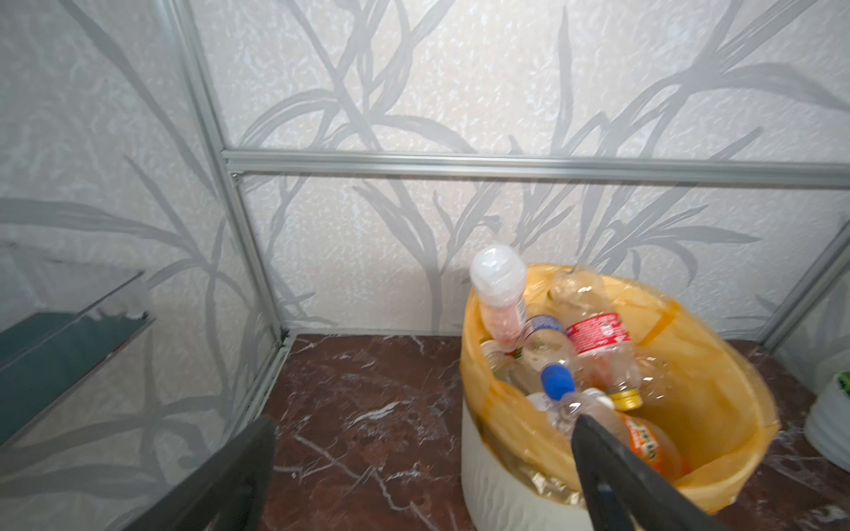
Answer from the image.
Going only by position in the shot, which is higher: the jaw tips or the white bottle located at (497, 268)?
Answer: The white bottle located at (497, 268).
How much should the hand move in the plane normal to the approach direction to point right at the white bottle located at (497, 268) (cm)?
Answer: Right: 7.3cm; down: 4.8cm.
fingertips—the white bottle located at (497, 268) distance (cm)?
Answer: Around 21.4cm.
